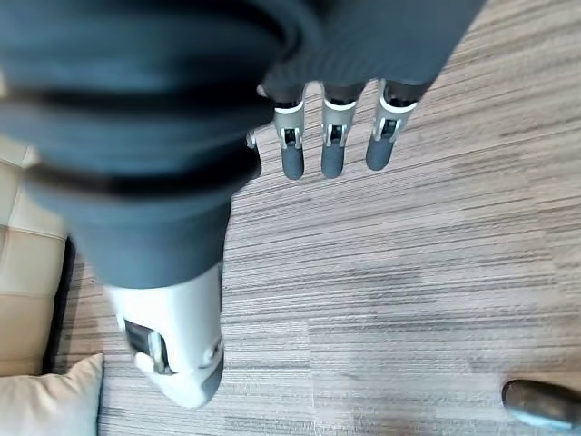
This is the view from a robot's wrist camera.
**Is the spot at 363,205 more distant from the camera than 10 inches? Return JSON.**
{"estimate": true}

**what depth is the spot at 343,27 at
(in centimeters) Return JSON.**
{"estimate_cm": 6}

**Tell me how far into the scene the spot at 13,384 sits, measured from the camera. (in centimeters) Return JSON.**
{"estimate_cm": 69}

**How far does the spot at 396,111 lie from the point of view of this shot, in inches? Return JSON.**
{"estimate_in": 5}

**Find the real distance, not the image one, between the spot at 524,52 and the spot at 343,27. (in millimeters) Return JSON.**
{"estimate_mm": 738}

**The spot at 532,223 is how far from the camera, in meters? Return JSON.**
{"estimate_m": 0.50}

